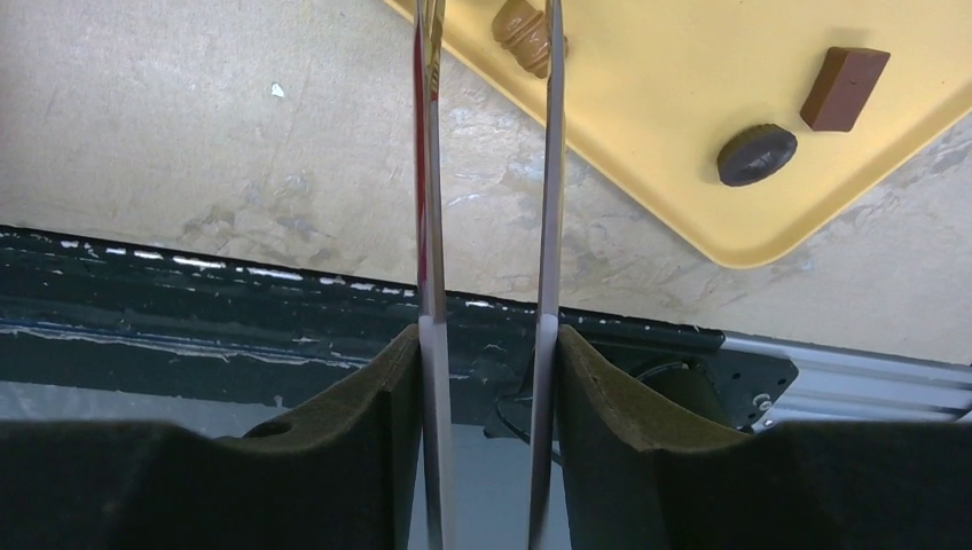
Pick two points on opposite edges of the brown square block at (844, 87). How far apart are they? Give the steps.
Physical size ~ 2.4 cm
Endpoints: (817, 74), (866, 99)
Size in pixels = sqrt((866 - 817)**2 + (99 - 74)**2) = 55 px
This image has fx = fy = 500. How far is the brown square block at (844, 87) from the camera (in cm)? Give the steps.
Depth = focal length * physical size / size in pixels = 500 * 2.4 / 55 = 21.8 cm
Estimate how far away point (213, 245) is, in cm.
26.3
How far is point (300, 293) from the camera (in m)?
0.284
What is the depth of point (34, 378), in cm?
29.7
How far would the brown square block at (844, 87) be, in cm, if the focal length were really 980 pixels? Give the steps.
Depth = focal length * physical size / size in pixels = 980 * 2.4 / 55 = 42.8 cm
